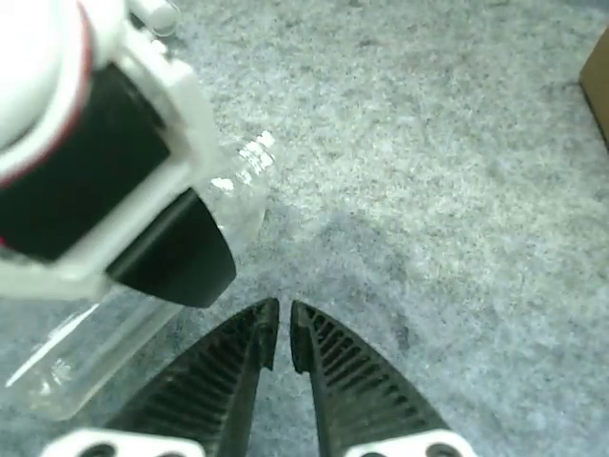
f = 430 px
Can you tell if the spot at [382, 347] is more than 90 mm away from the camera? yes
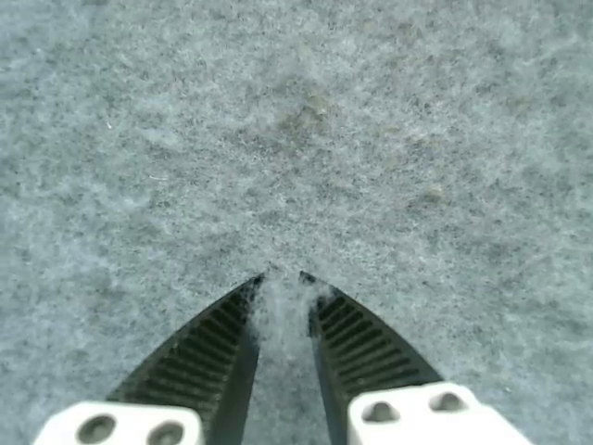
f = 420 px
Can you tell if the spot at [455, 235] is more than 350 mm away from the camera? no
